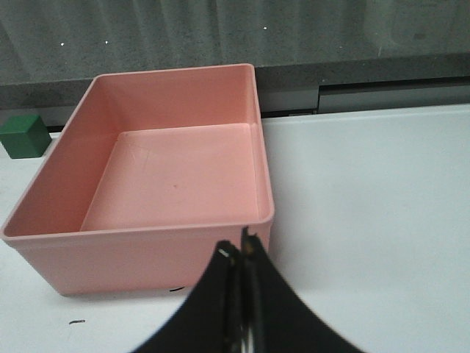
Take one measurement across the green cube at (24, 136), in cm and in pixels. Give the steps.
Real span ~ 6.5 cm
Endpoints: (23, 116), (27, 157)
Span in pixels = sqrt((27 - 23)**2 + (157 - 116)**2) = 41 px
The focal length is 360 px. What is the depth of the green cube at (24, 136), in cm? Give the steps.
Distance from the camera = focal length * real span / span in pixels = 360 * 6.5 / 41 = 57.1 cm
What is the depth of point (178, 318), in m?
0.07
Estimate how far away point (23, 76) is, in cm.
57.9
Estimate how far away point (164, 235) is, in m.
0.31
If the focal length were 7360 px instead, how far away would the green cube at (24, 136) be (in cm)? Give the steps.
Distance from the camera = focal length * real span / span in pixels = 7360 * 6.5 / 41 = 1166.8 cm
